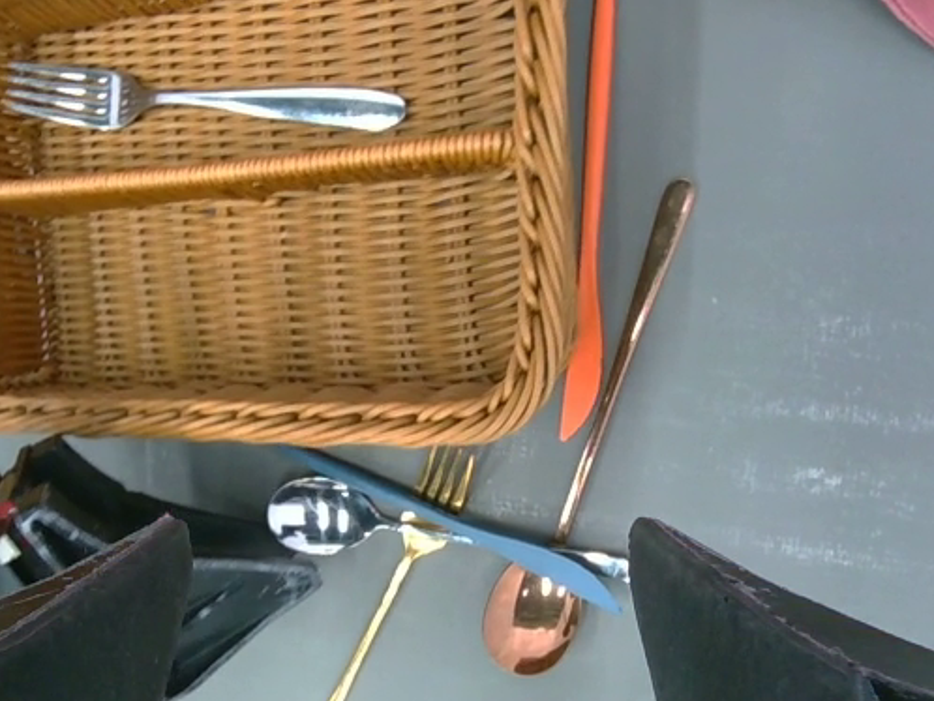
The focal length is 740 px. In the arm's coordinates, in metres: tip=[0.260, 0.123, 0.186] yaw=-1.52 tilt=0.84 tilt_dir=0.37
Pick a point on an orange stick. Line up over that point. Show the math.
Orange stick: pixel (587, 223)
Spot straight below the gripper: (548, 447)
Gap right in the picture ≈ 0.016 m
Gap up in the picture ≈ 0.091 m
Picture right, in the arm's axes = (cos(yaw), sin(yaw)) = (cos(-1.52), sin(-1.52)) = (0.051, -0.999)
Picture up, in the arm's axes = (-sin(yaw), cos(yaw)) = (0.999, 0.051)
Move = gap right × picture right + gap up × picture up = 0.016 × (0.051, -0.999) + 0.091 × (0.999, 0.051) = (0.092, -0.011) m
Goal = tip + move = (0.260, 0.123) + (0.092, -0.011) = (0.352, 0.112) m
Distance to move = √(0.092² + (-0.011)²) = 0.093 m
Lined up before moving (within 0.02 m)? 0.093 ≥ 0.02, so no
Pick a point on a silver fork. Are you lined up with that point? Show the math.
Silver fork: pixel (205, 104)
Spot straight below the gripper: (548, 447)
Gap right in the picture ≈ -0.154 m
Gap up in the picture ≈ 0.151 m
Picture right, in the arm's axes = (cos(yaw), sin(yaw)) = (cos(-1.52), sin(-1.52)) = (0.051, -0.999)
Picture up, in the arm's axes = (-sin(yaw), cos(yaw)) = (0.999, 0.051)
Move = gap right × picture right + gap up × picture up = -0.154 × (0.051, -0.999) + 0.151 × (0.999, 0.051) = (0.143, 0.162) m
Goal = tip + move = (0.260, 0.123) + (0.143, 0.162) = (0.403, 0.285) m
Distance to move = √(0.143² + 0.162²) = 0.216 m
Lined up (within 0.02 m)? 0.216 ≥ 0.02, so no
